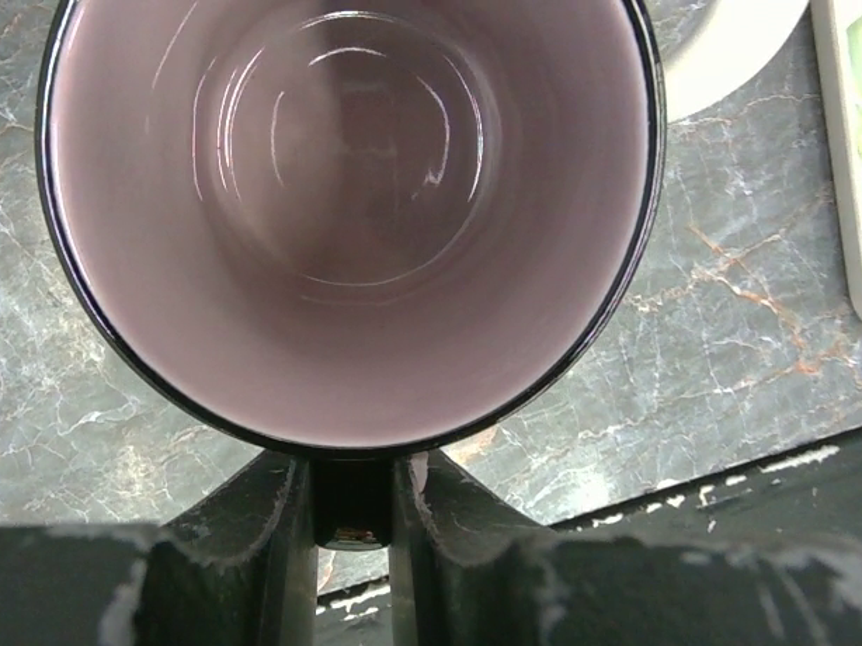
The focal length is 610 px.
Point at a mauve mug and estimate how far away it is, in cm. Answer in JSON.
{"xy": [350, 174], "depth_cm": 13.7}
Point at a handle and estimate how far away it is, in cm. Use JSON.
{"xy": [743, 34], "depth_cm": 11.1}
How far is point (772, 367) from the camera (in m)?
0.273
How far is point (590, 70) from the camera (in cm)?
9.2
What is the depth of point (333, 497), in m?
0.088
